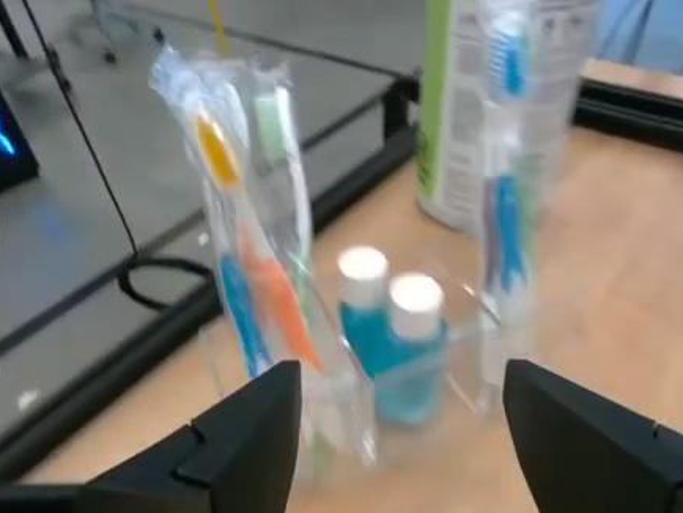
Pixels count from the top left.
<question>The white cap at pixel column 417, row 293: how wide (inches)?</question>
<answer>0.8 inches, roughly.</answer>
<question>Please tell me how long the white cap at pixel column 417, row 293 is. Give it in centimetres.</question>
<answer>It comes to about 2.9 centimetres.</answer>
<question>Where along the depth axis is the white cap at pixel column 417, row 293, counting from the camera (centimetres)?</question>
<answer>Close to 22.1 centimetres.</answer>
